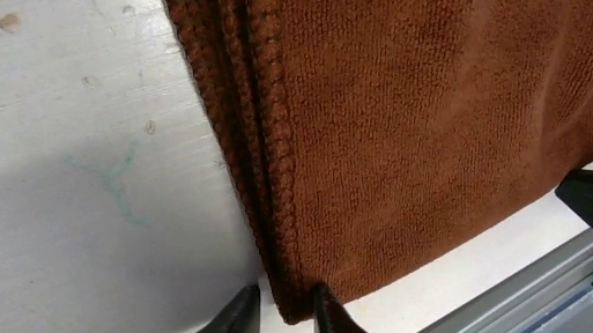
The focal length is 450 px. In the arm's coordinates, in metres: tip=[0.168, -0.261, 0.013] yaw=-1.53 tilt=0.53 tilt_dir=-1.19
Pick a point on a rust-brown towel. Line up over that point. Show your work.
Rust-brown towel: pixel (402, 87)
Where the gripper would land: (286, 289)
Error right in the picture ≈ 0.034 m
Error up in the picture ≈ 0.064 m
Picture right, in the arm's axes = (cos(yaw), sin(yaw)) = (cos(-1.53), sin(-1.53)) = (0.041, -0.999)
Picture up, in the arm's axes = (-sin(yaw), cos(yaw)) = (0.999, 0.041)
Move = error right · picture right + error up · picture up = 0.034 · (0.041, -0.999) + 0.064 · (0.999, 0.041) = (0.065, -0.031) m
Target = tip + move = (0.168, -0.261) + (0.065, -0.031) = (0.233, -0.292) m
Distance to move = √(0.065² + (-0.031)²) = 0.072 m
Lined up before the move (within 0.02 m)? 0.072 ≥ 0.02, so no
